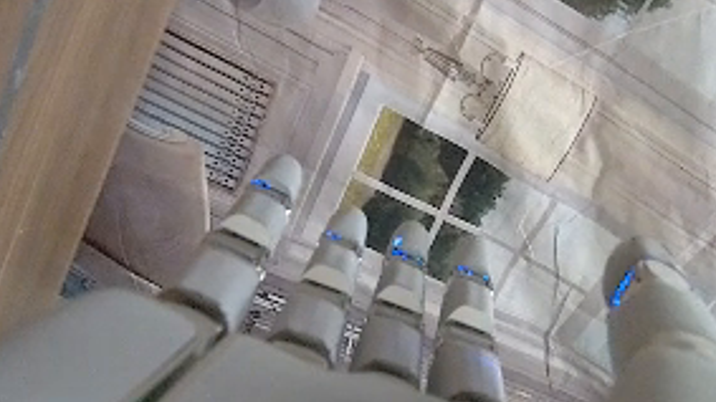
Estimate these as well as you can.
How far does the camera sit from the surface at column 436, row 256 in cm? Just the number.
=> 74.9
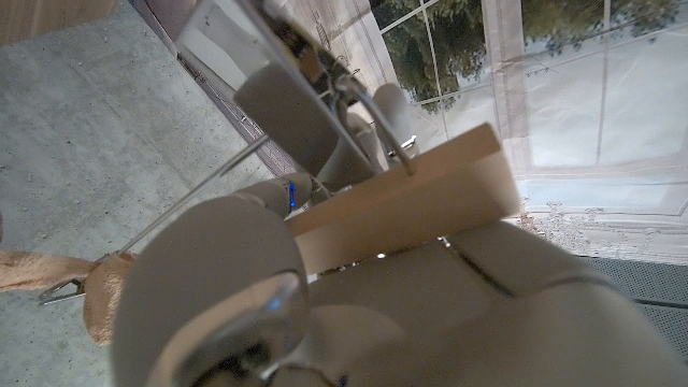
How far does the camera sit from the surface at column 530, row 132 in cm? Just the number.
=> 36.8
